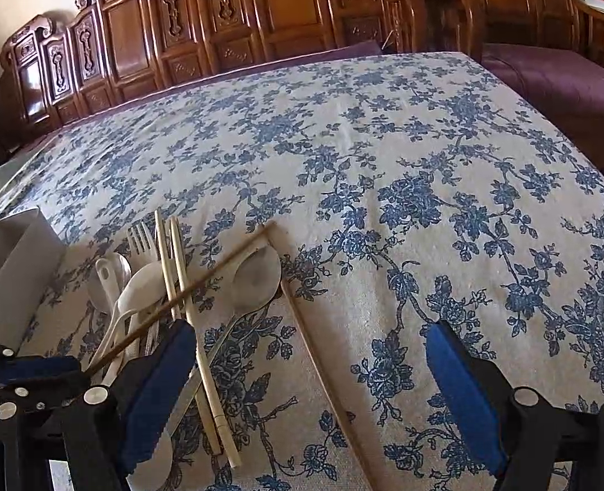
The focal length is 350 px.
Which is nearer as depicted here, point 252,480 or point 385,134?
point 252,480

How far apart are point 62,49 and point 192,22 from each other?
74.8 cm

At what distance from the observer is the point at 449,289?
0.187 metres

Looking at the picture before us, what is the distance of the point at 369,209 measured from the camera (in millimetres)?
252

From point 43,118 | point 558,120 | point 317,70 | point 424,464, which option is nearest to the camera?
point 424,464

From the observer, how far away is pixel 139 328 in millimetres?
199

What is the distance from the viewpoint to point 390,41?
0.931 metres

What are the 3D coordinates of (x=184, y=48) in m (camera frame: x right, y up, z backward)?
(-0.472, 0.770, -1.151)

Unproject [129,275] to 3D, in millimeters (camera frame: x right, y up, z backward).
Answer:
(-132, -23, -241)

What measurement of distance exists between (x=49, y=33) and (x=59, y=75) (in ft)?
0.813

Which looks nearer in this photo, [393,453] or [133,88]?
[393,453]

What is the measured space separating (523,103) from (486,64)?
17.83 inches

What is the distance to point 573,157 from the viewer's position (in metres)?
0.253

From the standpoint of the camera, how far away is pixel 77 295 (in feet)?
0.817

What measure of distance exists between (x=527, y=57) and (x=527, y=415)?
1.077 meters

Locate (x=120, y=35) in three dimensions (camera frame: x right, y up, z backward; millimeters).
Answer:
(-788, 892, -1134)

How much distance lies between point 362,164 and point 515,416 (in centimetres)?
26.3

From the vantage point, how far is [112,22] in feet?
3.617

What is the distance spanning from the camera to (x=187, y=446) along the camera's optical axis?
0.489 feet

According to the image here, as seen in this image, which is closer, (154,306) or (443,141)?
(154,306)

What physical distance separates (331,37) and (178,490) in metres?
1.289

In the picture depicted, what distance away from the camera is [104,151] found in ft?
1.616

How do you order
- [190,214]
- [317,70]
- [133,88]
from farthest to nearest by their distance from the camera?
[133,88]
[317,70]
[190,214]
